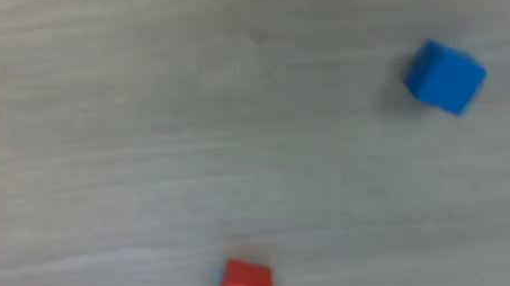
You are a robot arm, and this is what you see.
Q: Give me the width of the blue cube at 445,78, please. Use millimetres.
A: about 32 millimetres
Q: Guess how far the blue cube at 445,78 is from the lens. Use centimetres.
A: about 32 centimetres
